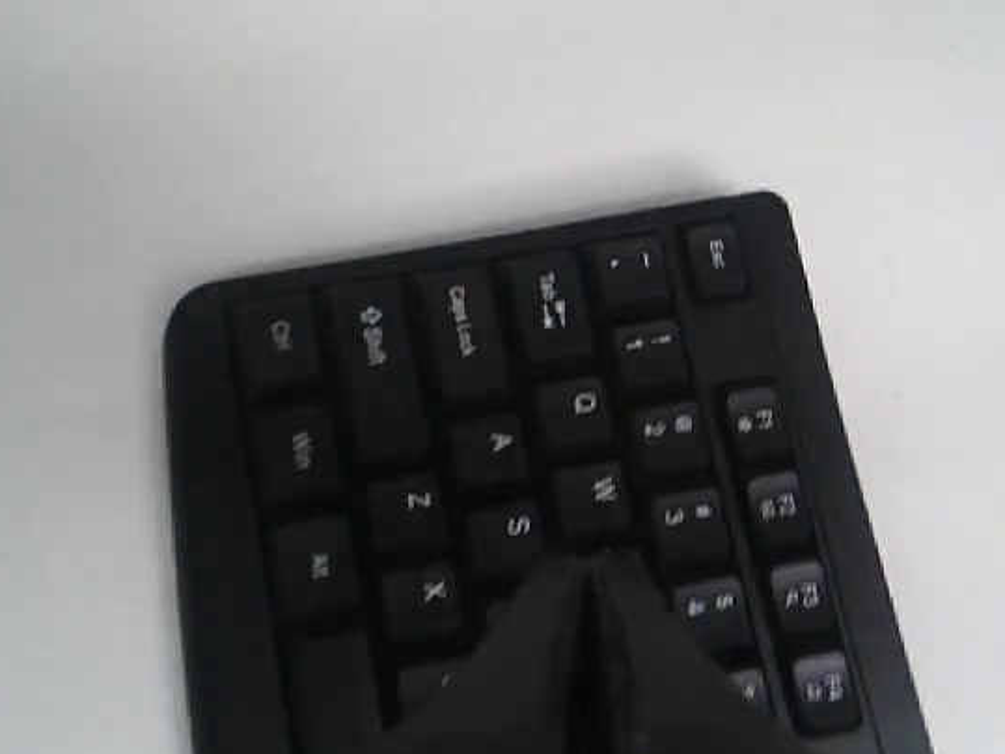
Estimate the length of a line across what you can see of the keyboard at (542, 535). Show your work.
Physical size ≈ 14.6 cm
Endpoints: (177, 572), (862, 503)
Size in the image = √((862 − 177)² + (572 − 503)²) = 688 px
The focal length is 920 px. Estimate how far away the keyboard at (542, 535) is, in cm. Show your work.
Depth = focal length × physical size ÷ size in the image = 920 × 14.6 ÷ 688 = 19.5 cm
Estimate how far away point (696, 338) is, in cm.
20.3
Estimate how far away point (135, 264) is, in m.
0.215
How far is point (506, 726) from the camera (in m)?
0.073
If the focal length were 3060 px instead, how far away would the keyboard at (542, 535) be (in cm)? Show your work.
Depth = focal length × physical size ÷ size in the image = 3060 × 14.6 ÷ 688 = 64.9 cm
